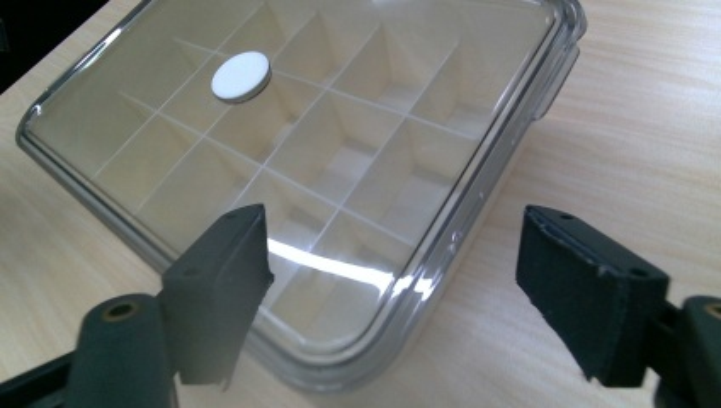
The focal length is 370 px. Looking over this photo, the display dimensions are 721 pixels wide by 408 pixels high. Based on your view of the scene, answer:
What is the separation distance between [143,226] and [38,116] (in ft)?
0.518

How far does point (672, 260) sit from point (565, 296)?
0.487 ft

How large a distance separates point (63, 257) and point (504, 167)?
32.7cm

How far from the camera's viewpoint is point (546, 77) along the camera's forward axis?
5.95 inches

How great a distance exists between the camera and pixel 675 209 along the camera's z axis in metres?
0.190

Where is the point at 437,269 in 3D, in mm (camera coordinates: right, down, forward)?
(26, 22, 124)

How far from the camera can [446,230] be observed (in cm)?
12.7

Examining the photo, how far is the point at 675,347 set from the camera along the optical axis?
0.201 ft

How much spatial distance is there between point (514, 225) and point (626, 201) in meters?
0.060

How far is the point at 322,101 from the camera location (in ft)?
0.739

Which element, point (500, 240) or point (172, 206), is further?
point (172, 206)

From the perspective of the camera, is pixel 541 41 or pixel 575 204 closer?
pixel 541 41

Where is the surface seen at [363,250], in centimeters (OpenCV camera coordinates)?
(0.2, 2.8, 21.8)

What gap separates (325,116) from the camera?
23.4cm

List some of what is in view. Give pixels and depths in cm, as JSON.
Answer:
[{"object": "box", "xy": [340, 170], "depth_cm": 25.2}]

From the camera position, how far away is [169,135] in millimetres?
273

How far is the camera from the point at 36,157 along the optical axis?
22.0 cm

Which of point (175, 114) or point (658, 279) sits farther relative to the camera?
point (175, 114)
